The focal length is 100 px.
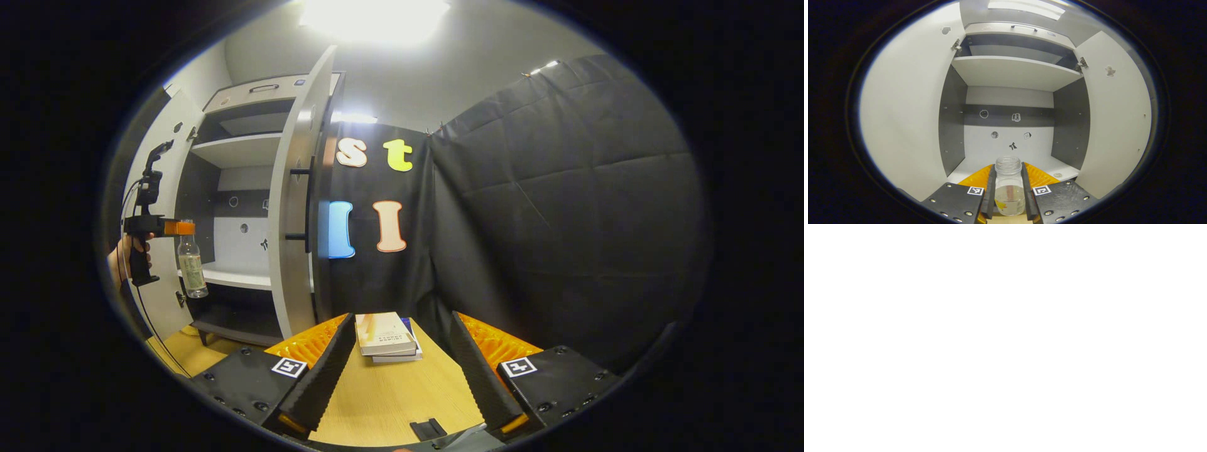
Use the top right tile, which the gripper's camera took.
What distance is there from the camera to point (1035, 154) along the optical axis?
498mm

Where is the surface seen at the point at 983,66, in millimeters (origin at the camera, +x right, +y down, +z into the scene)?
(-86, -197, 321)

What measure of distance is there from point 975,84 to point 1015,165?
461 mm

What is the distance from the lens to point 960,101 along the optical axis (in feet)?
1.333

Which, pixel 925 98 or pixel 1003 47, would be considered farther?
pixel 1003 47

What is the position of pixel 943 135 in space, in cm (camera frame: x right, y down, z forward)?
(-19.7, 7.6, 25.4)

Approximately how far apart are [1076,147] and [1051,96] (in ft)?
1.143

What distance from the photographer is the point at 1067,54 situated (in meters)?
0.357

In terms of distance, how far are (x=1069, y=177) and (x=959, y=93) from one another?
0.585 metres

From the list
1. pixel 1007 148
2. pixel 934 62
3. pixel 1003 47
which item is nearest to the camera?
pixel 934 62

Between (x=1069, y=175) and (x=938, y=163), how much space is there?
45.9 centimetres

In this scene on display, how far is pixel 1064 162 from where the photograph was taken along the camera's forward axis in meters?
0.385

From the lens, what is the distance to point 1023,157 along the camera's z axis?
487 millimetres

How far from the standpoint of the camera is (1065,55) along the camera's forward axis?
0.366 meters

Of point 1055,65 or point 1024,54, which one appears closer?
point 1055,65

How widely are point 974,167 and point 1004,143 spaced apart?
200mm

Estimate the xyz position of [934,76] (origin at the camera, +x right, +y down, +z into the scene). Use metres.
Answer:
(-0.176, -0.104, 0.176)

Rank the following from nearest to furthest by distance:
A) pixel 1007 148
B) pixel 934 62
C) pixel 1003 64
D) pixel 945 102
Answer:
1. pixel 934 62
2. pixel 945 102
3. pixel 1003 64
4. pixel 1007 148

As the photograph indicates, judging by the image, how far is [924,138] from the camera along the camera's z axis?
0.509 feet

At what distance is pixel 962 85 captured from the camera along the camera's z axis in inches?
15.90

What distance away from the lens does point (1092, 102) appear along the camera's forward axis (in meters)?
0.258

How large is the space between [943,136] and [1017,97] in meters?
0.396

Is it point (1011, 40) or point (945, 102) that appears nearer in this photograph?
point (945, 102)
